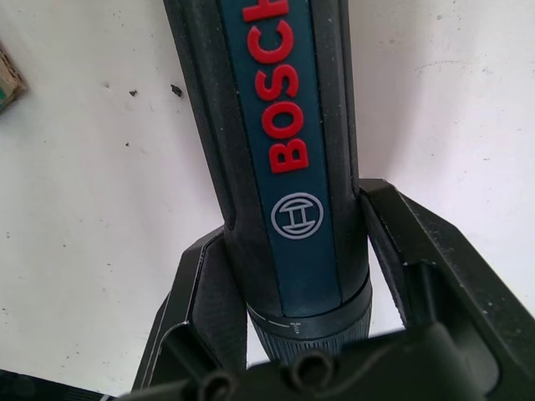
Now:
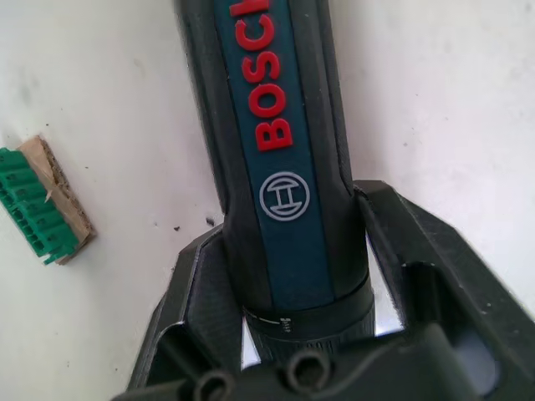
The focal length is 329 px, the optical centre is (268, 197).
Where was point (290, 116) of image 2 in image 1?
moved
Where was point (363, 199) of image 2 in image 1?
on the gripper
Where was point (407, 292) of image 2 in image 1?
on the gripper
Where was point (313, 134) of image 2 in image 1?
moved
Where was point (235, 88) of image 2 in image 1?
moved
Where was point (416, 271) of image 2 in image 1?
on the gripper
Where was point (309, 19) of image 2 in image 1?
moved
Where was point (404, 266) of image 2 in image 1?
on the gripper
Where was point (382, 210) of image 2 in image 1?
on the gripper
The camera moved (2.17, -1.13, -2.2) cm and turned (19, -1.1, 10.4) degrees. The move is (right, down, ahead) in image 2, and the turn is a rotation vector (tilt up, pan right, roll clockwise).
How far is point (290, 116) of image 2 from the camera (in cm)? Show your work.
Match in image 1: it moved, so can't triangulate
Depth ~ 6.9 cm
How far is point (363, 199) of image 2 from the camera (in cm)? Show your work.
Match in image 1: it moves with the camera, so can't triangulate
Depth ~ 7.9 cm
